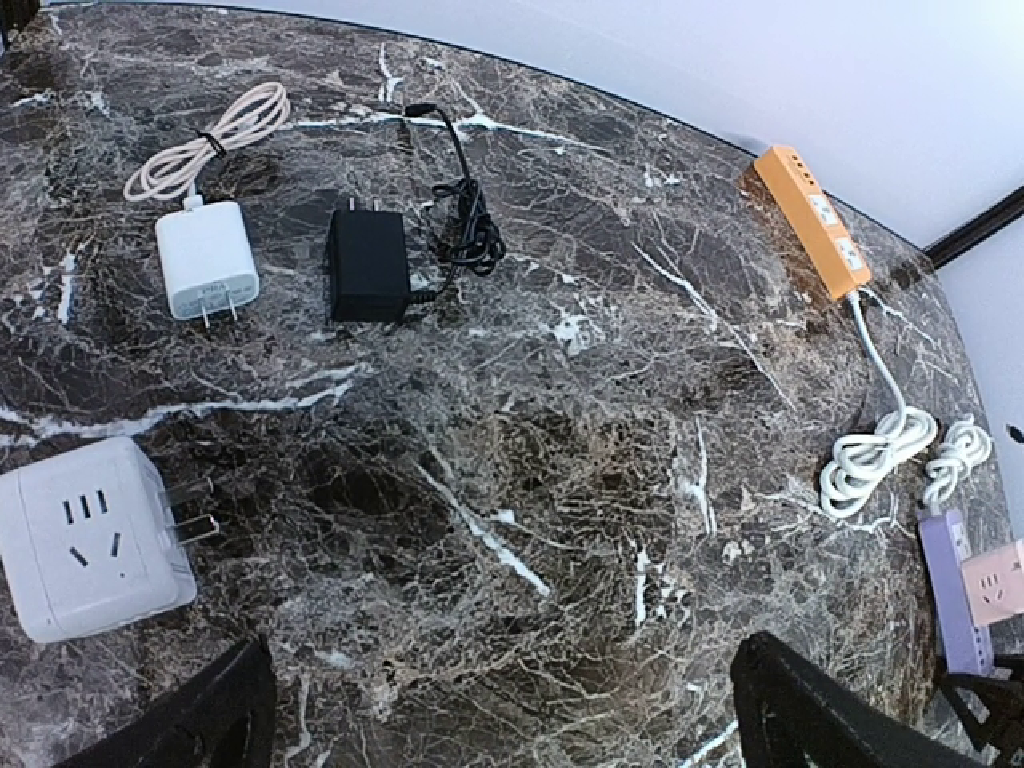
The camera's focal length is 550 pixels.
Q1. If you subtract the horizontal image position of the black adapter near (368, 263) from that of the white cube adapter near (93, 556), measured from the left edge, is the result positive?
A1. No.

Q2. After spinning the image half a turn, is the purple USB strip on the left-hand side?
A2. Yes.

Q3. Told to pick the object farther left in the photo, which should the robot choose: the black adapter near (368, 263) or the white cube adapter near (93, 556)?
A3. The white cube adapter.

Q4. If a background remover erased everything farther away than the nearer of the white cube adapter near (93, 556) and the purple USB strip, would the white cube adapter near (93, 556) survive?
A4. Yes.

